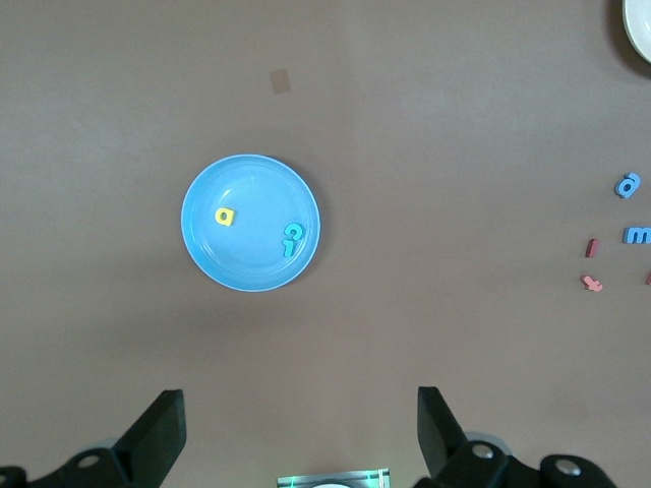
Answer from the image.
If I'm the end effector, what's the offset to the blue plate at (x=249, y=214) from my fingertips?
A) 105 mm to the left / 76 mm up / 418 mm forward
B) 105 mm to the right / 76 mm down / 418 mm forward
C) 105 mm to the right / 76 mm up / 418 mm forward
D) 105 mm to the left / 76 mm down / 418 mm forward
Answer: A
